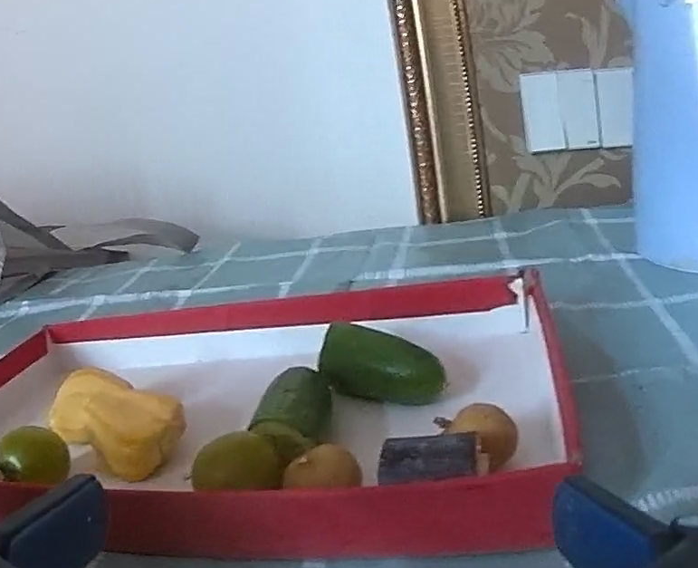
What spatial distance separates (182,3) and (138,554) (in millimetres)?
771

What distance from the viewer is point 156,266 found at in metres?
0.686

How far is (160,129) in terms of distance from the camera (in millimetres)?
875

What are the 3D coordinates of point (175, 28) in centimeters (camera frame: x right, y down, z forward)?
(-22.8, -34.2, 83.4)

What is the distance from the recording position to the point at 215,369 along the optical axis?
1.284 ft

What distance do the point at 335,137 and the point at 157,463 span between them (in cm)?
62.9

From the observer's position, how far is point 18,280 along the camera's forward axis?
65.5cm

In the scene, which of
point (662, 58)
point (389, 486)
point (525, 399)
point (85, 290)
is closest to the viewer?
point (389, 486)

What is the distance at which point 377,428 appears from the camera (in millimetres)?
301

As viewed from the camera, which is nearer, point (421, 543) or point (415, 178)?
point (421, 543)

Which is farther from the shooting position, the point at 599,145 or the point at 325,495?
the point at 599,145

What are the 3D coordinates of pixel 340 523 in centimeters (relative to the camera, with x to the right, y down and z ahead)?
(-0.2, 7.9, 21.3)

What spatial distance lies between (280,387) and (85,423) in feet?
0.342

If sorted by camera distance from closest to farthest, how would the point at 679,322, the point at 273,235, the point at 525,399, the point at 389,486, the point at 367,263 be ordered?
the point at 389,486 → the point at 525,399 → the point at 679,322 → the point at 367,263 → the point at 273,235

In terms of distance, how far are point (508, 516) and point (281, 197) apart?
716 mm

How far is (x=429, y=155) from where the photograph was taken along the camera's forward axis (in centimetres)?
74.5

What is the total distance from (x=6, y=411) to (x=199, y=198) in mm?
564

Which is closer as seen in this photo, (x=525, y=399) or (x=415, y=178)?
(x=525, y=399)

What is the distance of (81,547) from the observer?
4.18 inches

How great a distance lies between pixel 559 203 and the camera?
2.465ft

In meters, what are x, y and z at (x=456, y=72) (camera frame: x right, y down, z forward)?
(0.119, -0.234, 0.717)

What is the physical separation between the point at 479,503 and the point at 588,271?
32.1cm

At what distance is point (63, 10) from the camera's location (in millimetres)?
842
